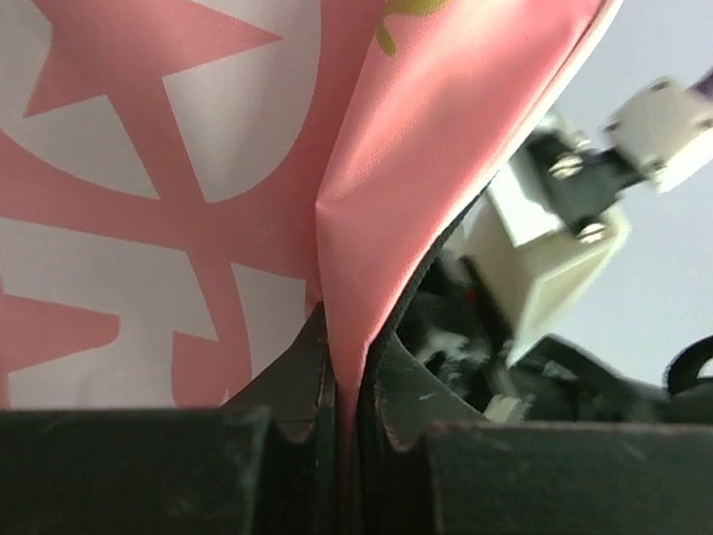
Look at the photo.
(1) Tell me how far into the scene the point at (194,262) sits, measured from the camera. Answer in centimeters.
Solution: 19.9cm
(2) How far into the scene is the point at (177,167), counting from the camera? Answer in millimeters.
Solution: 191mm
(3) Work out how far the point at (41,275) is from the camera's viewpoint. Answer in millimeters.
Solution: 210mm
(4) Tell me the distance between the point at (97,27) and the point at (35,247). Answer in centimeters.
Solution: 8.7cm
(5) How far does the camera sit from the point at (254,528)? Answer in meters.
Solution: 0.036m
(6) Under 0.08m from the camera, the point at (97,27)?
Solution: no
